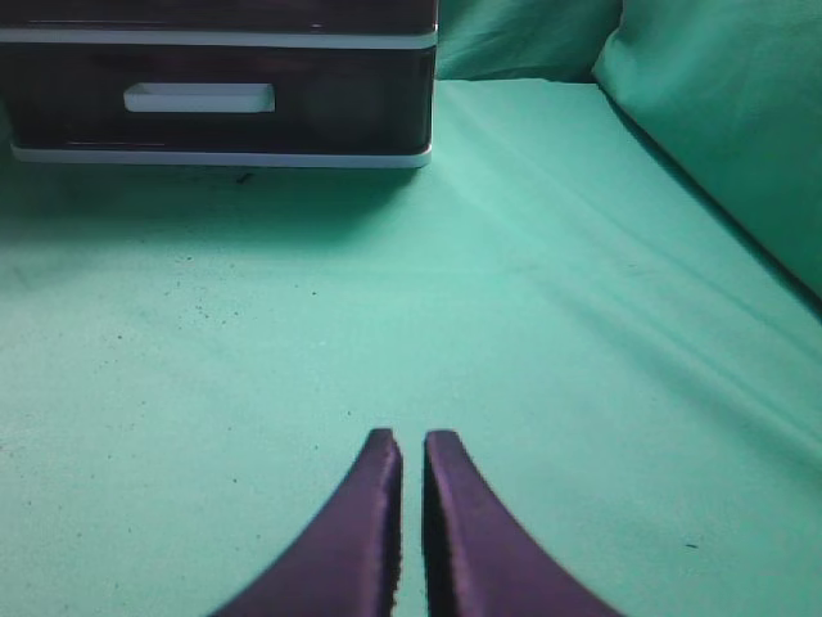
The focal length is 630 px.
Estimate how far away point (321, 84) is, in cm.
45.8
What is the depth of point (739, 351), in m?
0.333
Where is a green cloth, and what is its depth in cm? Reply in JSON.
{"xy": [717, 76], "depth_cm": 42.9}
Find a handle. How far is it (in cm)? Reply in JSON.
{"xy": [144, 97], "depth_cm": 44.3}
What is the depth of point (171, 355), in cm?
32.9
